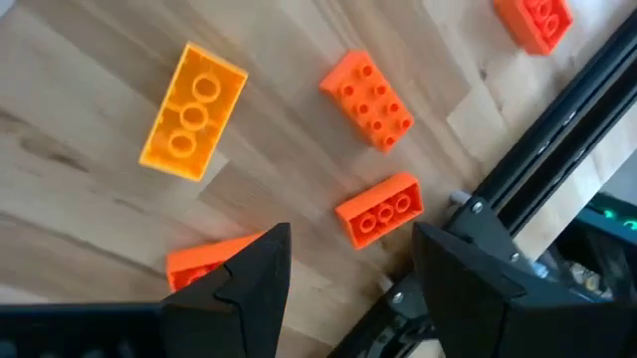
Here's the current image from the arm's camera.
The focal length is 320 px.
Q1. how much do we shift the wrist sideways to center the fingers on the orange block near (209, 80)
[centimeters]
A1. left 6.8

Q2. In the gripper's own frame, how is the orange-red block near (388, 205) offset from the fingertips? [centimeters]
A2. right 3.9, down 4.9, forward 12.8

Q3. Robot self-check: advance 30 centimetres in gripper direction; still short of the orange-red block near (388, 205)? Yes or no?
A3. no

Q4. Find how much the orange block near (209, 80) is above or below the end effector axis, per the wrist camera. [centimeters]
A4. up 4.6

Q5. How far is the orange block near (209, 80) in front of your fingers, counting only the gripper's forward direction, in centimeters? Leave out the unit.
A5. 7.5

